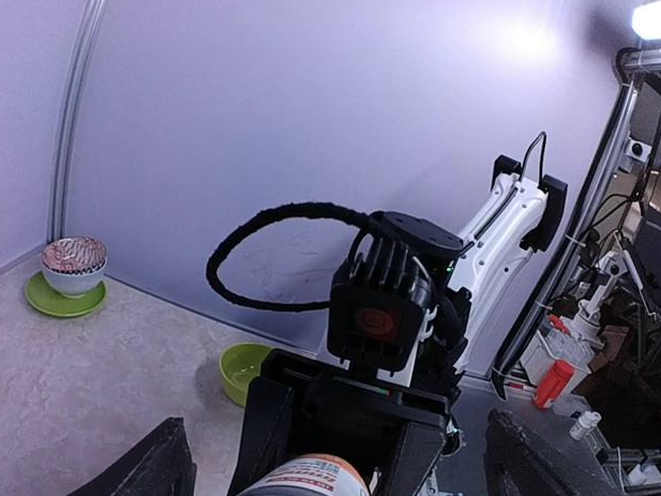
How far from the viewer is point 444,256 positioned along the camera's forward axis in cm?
23.6

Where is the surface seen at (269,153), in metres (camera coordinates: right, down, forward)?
(-0.106, -0.163, 0.637)

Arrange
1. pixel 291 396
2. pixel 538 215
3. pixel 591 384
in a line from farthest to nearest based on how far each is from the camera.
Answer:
1. pixel 591 384
2. pixel 538 215
3. pixel 291 396

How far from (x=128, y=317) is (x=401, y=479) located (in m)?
0.568

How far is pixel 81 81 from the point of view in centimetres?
59.7

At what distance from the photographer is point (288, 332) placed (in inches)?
29.43

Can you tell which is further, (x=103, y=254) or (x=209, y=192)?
(x=209, y=192)

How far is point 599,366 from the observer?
7.538 ft

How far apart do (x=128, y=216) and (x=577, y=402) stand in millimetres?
1083

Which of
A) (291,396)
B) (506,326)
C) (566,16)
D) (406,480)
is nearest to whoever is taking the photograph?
(406,480)

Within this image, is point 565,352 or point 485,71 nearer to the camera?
point 485,71

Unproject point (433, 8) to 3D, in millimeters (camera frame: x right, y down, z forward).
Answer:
(174, -408, 539)

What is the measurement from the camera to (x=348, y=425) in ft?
0.546

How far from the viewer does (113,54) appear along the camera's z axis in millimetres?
585

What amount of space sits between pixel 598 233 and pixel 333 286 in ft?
2.442

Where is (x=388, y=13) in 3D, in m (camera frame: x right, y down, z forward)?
(0.096, -0.394, 0.548)

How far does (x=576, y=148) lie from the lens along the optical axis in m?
0.596

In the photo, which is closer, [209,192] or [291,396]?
[291,396]

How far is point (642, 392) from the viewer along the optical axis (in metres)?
2.108

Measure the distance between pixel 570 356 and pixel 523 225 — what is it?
556mm

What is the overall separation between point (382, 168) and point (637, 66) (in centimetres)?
55.8

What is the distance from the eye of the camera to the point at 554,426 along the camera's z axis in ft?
2.103

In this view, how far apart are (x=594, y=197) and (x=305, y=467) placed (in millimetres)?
736
